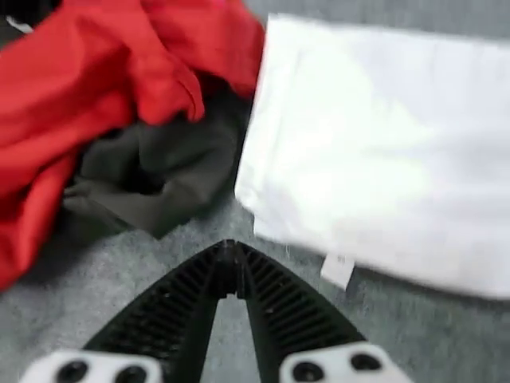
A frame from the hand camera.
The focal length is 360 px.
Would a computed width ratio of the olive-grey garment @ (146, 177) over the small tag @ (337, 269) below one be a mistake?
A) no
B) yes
B
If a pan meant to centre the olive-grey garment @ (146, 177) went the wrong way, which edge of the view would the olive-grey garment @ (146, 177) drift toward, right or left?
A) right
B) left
B
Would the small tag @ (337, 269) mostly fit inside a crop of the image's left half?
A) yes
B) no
B
